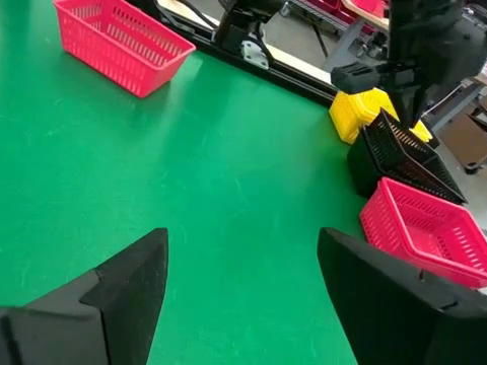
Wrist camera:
> Am I to the right of the black basket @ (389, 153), meaning I should slide left? Yes or no?
no
> How far to go forward till I'm level with the black basket in inches? Roughly is fine.
13 inches
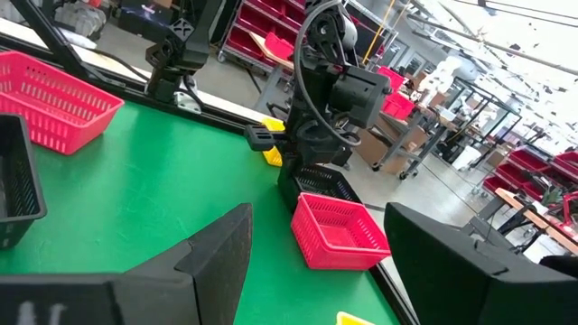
> Am I to the right of the pink-red basket @ (340, 236), meaning I should slide left? Yes or no?
no
> How far to go forward till I'm level with the black basket @ (23, 206) in inches? Roughly is fine.
5 inches
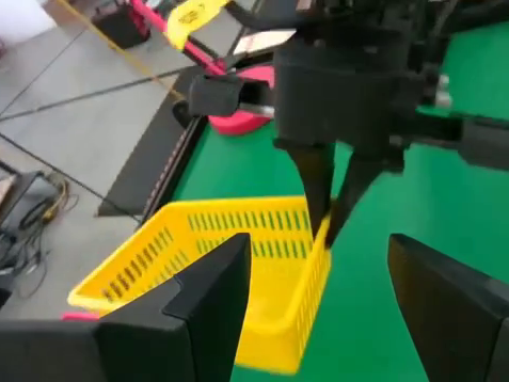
> Am I to the right of the yellow basket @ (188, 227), meaning I should slide left? Yes or no?
yes
> How far to go forward till I'm level with the yellow basket in inches? Roughly is fine.
7 inches
